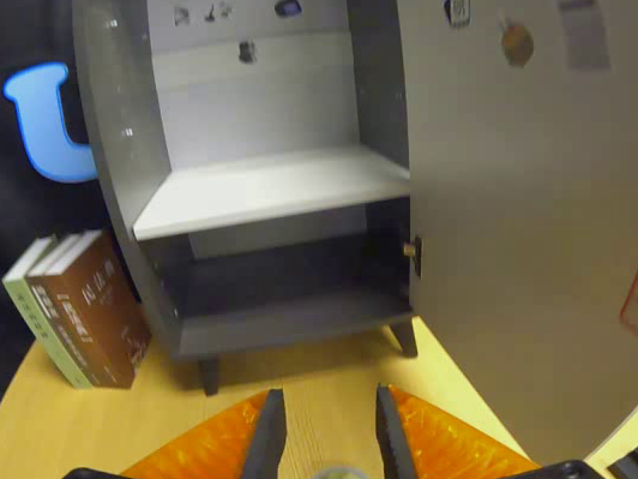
- How far away does the cabinet at (263, 137) sit from the point where this was shot? No need to be exact.
- 0.67 m
- How far into the scene is pixel (77, 4), counting from the camera? No need to be exact.
- 0.27 m
- How far is pixel (200, 84) from me, looking through this camera? No need to be exact.
- 0.60 m
